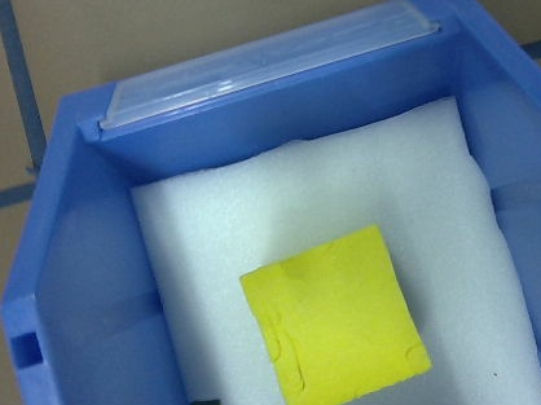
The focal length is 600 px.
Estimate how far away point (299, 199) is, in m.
0.295
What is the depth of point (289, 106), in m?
0.278
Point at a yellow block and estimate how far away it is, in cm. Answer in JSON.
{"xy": [328, 306], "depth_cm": 23.5}
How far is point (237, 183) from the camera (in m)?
0.295
